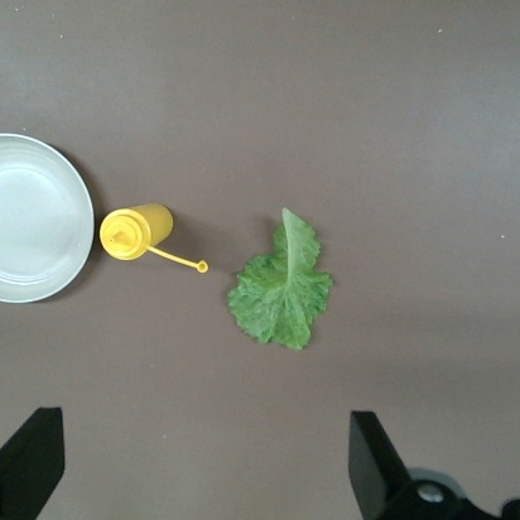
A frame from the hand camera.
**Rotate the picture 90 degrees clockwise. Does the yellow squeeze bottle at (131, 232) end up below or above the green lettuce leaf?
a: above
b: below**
a: above

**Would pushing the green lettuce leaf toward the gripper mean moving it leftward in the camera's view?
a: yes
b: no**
a: yes

